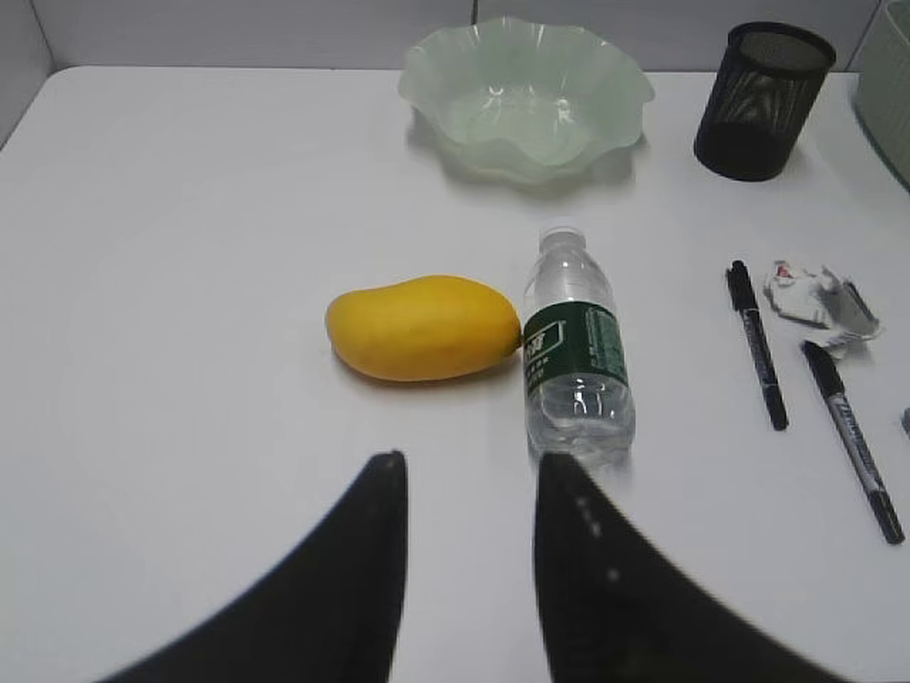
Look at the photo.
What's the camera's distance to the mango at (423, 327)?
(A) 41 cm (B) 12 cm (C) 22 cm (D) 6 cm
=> (A) 41 cm
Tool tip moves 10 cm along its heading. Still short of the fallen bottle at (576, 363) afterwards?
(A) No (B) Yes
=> (B) Yes
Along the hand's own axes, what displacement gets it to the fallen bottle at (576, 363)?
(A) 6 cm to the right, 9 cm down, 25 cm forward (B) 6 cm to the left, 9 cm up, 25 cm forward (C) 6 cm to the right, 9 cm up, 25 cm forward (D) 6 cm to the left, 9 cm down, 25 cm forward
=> (A) 6 cm to the right, 9 cm down, 25 cm forward
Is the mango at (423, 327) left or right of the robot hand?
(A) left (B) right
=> (A) left
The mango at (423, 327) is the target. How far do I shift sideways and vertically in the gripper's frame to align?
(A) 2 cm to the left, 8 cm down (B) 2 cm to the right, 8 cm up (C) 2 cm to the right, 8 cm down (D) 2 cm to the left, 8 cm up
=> (A) 2 cm to the left, 8 cm down
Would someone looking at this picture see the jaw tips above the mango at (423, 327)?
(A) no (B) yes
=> (A) no
